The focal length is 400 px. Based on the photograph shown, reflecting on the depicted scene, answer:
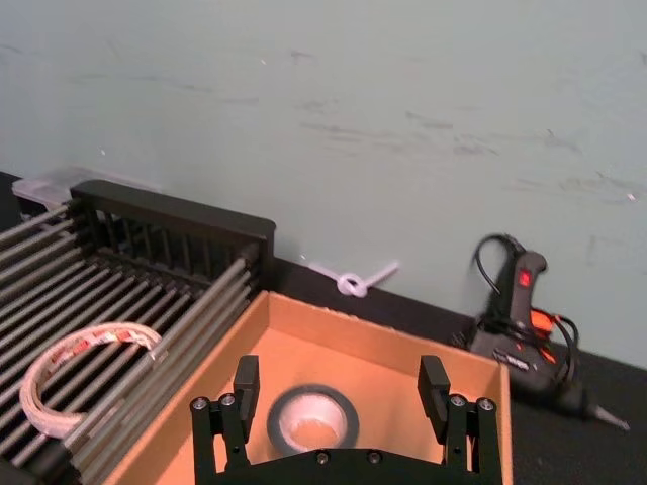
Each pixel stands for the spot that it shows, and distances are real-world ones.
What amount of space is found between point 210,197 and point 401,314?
0.837ft

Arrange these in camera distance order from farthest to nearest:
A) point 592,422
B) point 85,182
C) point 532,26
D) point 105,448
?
point 85,182
point 592,422
point 532,26
point 105,448

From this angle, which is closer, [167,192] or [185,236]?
[185,236]

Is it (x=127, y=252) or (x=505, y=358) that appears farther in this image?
(x=127, y=252)

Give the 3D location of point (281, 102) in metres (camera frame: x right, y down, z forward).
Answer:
(-0.041, -0.136, 0.369)

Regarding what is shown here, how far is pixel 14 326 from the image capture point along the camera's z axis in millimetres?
334

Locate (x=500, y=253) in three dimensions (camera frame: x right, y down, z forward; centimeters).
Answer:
(15.2, 0.4, 34.4)

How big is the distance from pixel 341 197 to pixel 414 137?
93mm

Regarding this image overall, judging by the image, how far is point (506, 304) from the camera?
313 mm

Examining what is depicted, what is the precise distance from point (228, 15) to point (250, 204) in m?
0.184

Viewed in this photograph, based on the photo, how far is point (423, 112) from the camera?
1.047 feet

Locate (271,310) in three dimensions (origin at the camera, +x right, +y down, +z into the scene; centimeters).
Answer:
(-4.8, 5.5, 35.2)

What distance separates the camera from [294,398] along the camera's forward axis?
0.271 meters

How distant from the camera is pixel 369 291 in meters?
0.417

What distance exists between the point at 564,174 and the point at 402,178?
0.408 ft

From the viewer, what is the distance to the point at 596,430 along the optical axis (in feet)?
0.950

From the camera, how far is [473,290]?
14.73 inches

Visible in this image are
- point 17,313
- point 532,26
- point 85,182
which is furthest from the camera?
point 85,182

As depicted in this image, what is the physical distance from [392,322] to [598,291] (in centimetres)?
17.3

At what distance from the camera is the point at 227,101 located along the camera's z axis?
1.293 feet

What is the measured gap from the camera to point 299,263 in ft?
1.492

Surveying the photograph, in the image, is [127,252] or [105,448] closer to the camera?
[105,448]

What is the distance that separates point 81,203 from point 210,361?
228mm
